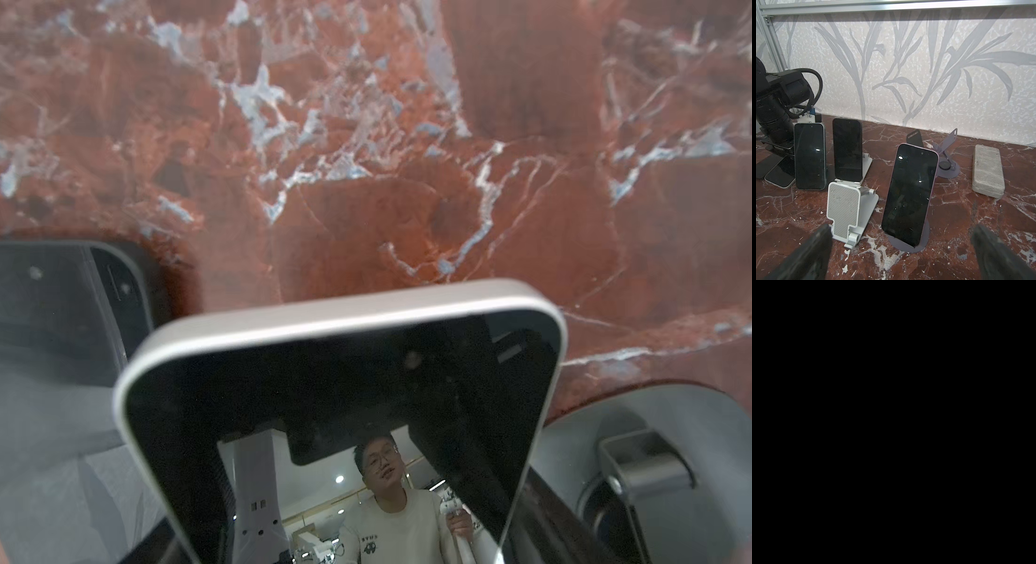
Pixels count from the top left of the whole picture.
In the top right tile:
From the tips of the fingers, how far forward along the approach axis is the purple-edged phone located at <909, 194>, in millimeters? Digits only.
129
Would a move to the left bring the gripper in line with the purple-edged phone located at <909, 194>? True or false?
False
